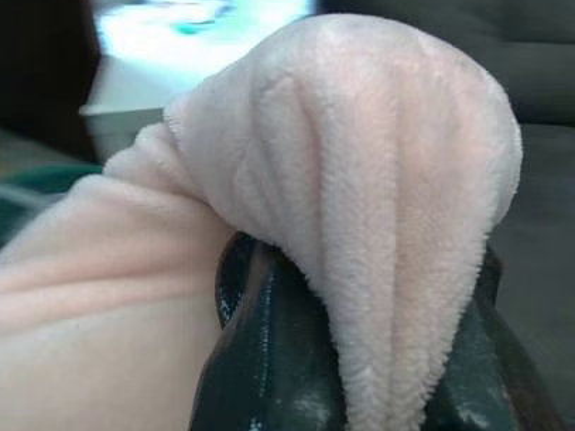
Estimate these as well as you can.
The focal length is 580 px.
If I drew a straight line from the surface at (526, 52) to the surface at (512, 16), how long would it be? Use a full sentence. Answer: The distance separating the surface at (526, 52) and the surface at (512, 16) is roughly 2.3 inches.
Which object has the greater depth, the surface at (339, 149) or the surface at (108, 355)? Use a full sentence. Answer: Between the surface at (339, 149) and the surface at (108, 355), the more distant from the lens is the surface at (108, 355).
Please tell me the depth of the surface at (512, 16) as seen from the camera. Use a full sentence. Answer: The picture puts the surface at (512, 16) at a depth of 32.4 inches.
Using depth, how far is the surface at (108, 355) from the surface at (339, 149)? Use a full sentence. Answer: As the crow flies, the surface at (108, 355) to the surface at (339, 149) is 2.8 inches.
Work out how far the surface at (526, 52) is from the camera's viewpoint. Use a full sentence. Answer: The range from the camera to the surface at (526, 52) is 32.8 inches.
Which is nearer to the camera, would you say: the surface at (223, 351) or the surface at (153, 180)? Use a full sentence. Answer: Of the two, the surface at (223, 351) and the surface at (153, 180), the one nearest the camera is the surface at (223, 351).
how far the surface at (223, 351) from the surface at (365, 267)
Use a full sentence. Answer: The distance from the surface at (223, 351) to the surface at (365, 267) is 0.7 inches.
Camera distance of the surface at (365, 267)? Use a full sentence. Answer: In this image, the depth of the surface at (365, 267) is roughly 2.4 inches.
